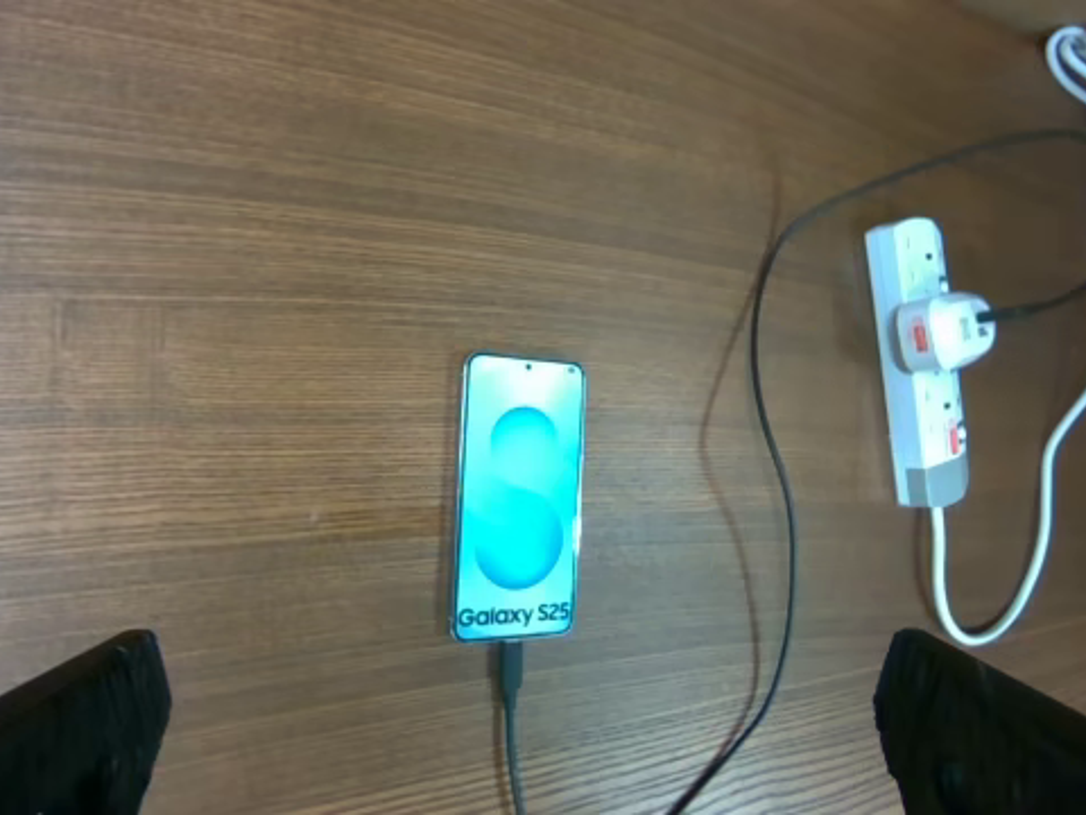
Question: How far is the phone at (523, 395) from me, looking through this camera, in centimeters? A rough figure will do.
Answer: It's about 38 centimeters away.

